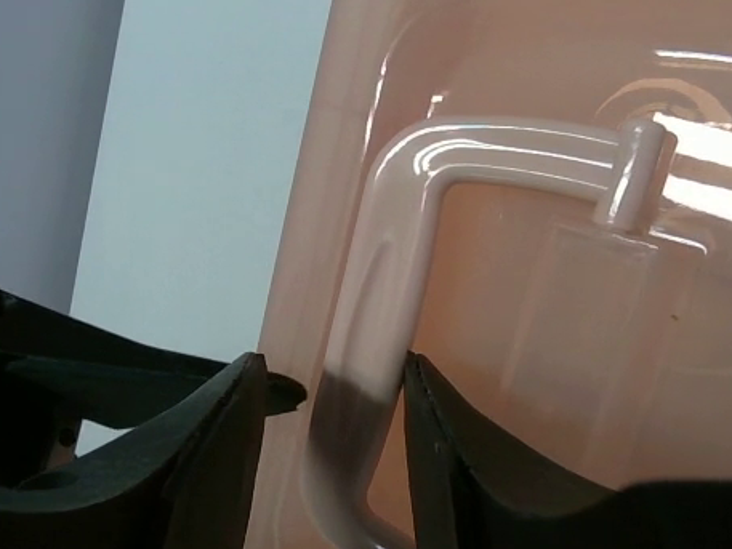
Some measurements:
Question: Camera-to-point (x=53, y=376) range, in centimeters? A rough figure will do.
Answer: 15

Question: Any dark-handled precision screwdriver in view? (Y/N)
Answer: N.

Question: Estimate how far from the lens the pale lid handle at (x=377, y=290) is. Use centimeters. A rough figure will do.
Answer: 15

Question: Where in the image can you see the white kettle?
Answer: Not in the image.

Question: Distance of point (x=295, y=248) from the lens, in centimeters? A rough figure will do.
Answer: 48

